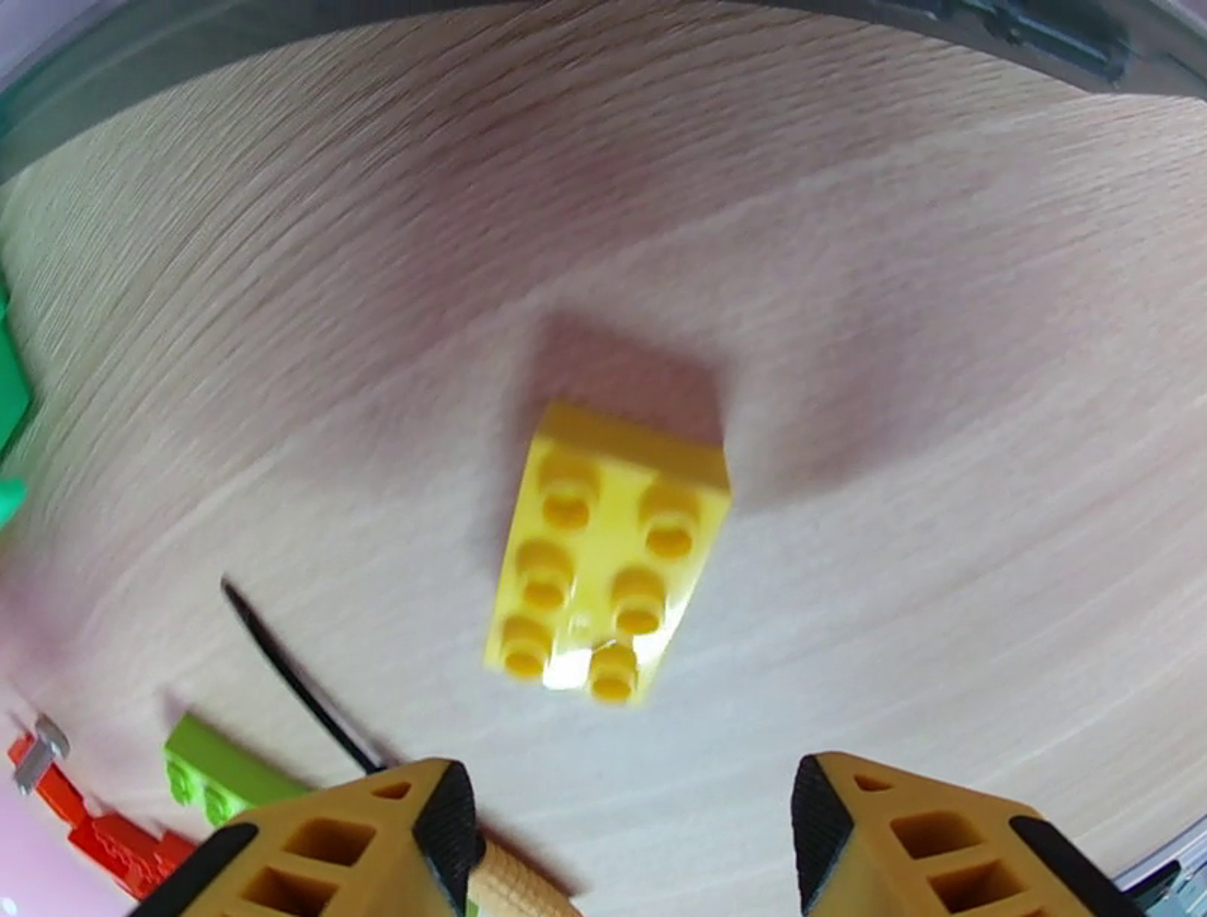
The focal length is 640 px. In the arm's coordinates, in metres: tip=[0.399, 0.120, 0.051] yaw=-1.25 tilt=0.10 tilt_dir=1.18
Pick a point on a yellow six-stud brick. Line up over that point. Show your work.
Yellow six-stud brick: pixel (611, 551)
Spot straight below the gripper: (646, 691)
Error right in the image ≈ -0.005 m
Error up in the image ≈ 0.029 m
Image right, in the arm's axes = (cos(yaw), sin(yaw)) = (cos(-1.25), sin(-1.25)) = (0.315, -0.949)
Image up, in the arm's axes = (-sin(yaw), cos(yaw)) = (0.949, 0.315)
Move = error right × image right + error up × image up = -0.005 × (0.315, -0.949) + 0.029 × (0.949, 0.315) = (0.026, 0.014) m
New position = tip + move = (0.399, 0.120) + (0.026, 0.014) = (0.425, 0.134) m
Distance to move = √(0.026² + 0.014²) = 0.030 m
Lined up to begin with (within 0.02 m)? 0.030 ≥ 0.02, so no
